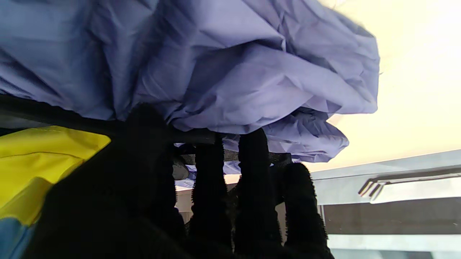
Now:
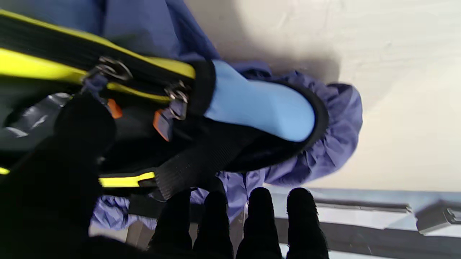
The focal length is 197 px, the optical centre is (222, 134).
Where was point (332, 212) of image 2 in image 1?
[417, 186]
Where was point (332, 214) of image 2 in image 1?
[418, 189]
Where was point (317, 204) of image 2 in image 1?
[394, 181]
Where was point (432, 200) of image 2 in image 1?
out of view
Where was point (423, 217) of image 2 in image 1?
out of view
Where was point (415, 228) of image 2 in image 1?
out of view
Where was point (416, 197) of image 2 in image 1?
out of view
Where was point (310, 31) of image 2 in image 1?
out of view
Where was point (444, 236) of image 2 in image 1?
out of view
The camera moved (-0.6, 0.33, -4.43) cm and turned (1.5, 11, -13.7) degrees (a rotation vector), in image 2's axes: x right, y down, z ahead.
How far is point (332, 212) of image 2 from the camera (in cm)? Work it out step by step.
Match in image 1: (417, 186)
Lens distortion: small
Corrected for the turn = (417, 186) rotated by (-1.5, -11, 13.7) degrees = (340, 219)
Disparity in x = 340 - 332 = 8 px, too small to triangulate
Estimated depth: about 45.8 cm
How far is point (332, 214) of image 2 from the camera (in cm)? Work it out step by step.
Match in image 1: (418, 189)
Lens distortion: small
Corrected for the turn = (418, 189) rotated by (-1.5, -11, 13.7) degrees = (340, 221)
Disparity in x = 340 - 332 = 8 px, too small to triangulate
Estimated depth: about 45.6 cm
